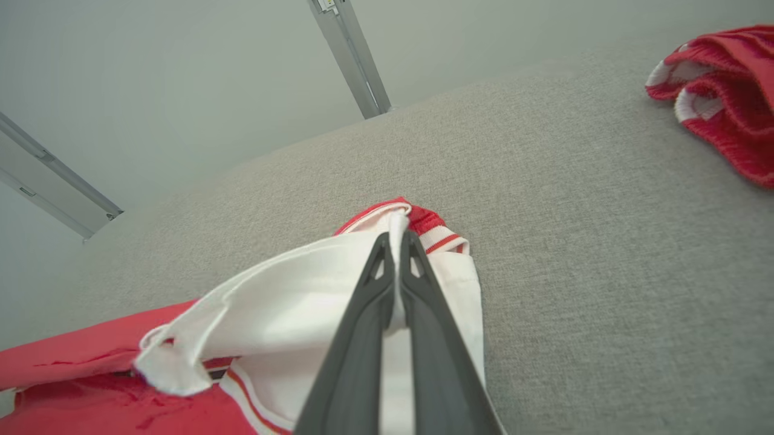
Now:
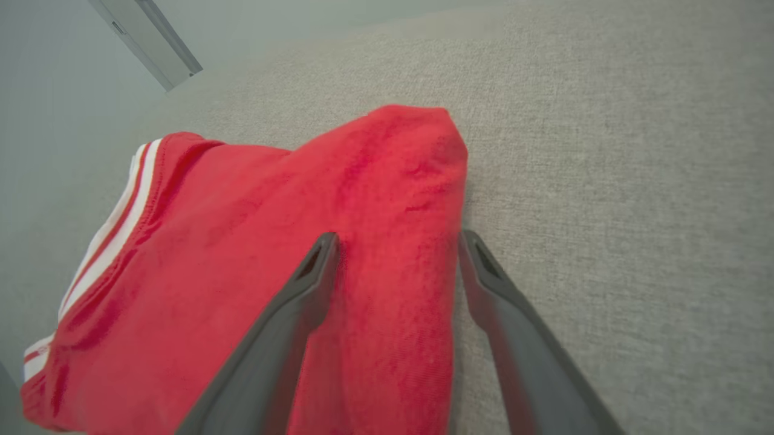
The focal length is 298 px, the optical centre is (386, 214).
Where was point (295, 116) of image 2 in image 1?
[169, 267]
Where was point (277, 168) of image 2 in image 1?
[131, 330]
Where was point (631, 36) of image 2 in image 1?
[370, 171]
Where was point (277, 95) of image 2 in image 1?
[159, 248]
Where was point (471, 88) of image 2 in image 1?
[279, 227]
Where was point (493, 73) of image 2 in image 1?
[293, 212]
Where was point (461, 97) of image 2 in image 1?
[272, 236]
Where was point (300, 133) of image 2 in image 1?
[170, 283]
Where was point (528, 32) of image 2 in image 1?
[321, 173]
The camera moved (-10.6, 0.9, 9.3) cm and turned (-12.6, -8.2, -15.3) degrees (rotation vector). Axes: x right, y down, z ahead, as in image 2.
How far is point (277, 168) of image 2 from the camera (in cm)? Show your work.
Match in image 1: (131, 330)
Lens distortion: too large to triangulate
Depth by eye ≈ 14.0 cm
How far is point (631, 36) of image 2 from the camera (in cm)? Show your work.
Match in image 1: (370, 171)
Lens distortion: too large to triangulate
Depth by eye ≈ 17.5 cm
